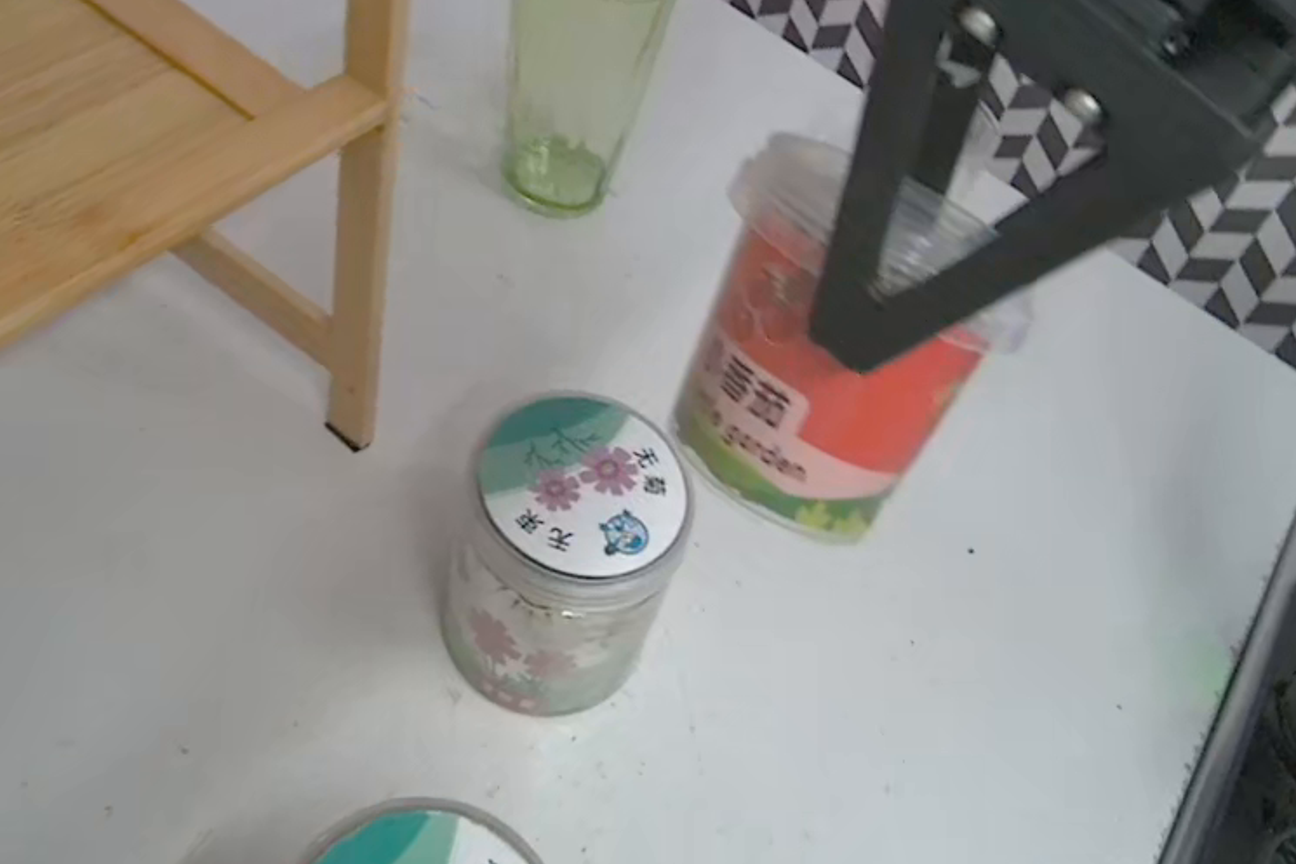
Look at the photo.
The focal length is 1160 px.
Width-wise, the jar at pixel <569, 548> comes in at 74 mm.
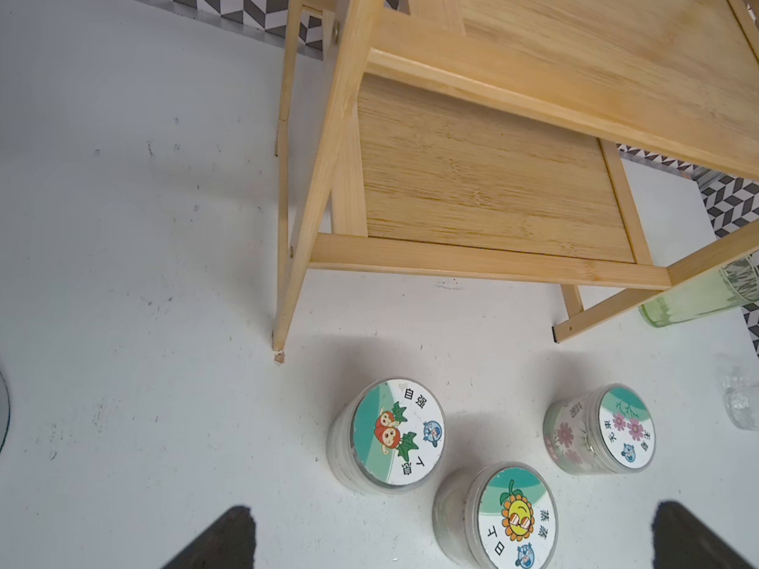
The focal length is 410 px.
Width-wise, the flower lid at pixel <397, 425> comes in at 76 mm.
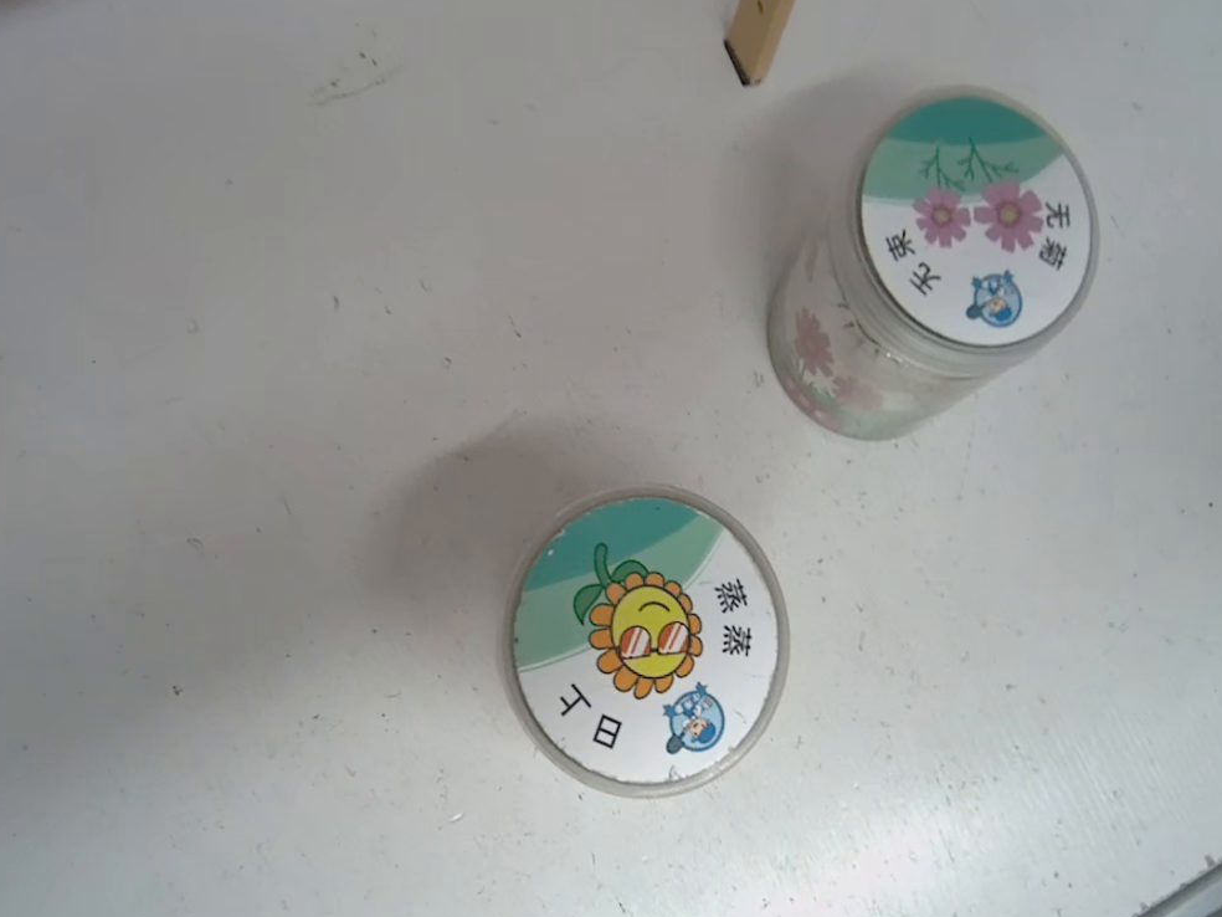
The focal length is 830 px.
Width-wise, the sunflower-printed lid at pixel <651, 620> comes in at 78 mm.
